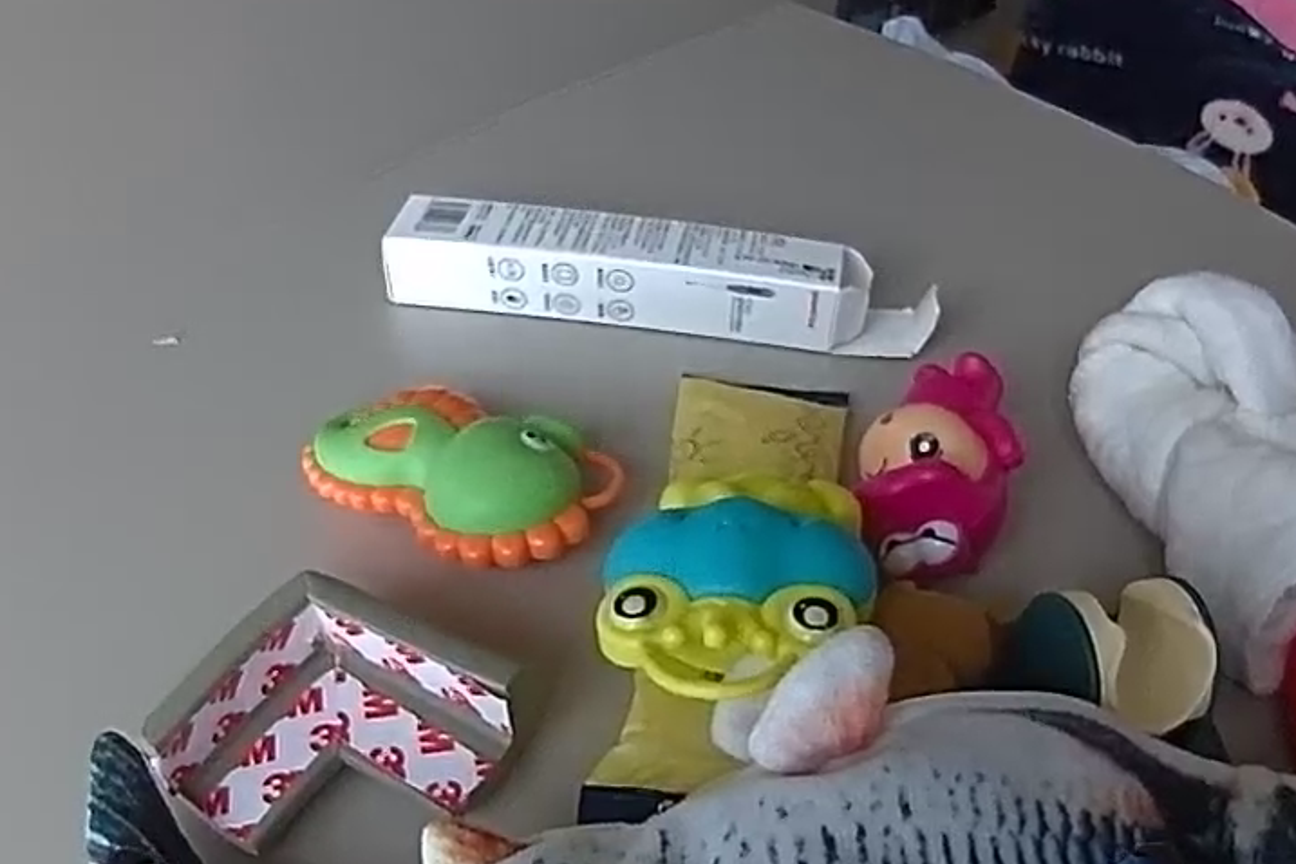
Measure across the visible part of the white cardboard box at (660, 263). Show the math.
Physical span: about 3.6 cm
Edges: (653, 332), (666, 217)
Span in pixels = sqrt((666 - 653)^2 + (332 - 217)^2) = 116 px
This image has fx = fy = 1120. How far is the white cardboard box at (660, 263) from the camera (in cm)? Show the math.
Depth = focal length * physical span / span in pixels = 1120 * 3.6 / 116 = 34.8 cm
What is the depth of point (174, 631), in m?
0.258
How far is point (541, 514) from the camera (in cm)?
25.7
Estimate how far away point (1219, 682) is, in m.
0.256
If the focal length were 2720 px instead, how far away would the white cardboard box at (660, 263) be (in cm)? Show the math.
Depth = focal length * physical span / span in pixels = 2720 * 3.6 / 116 = 84.4 cm
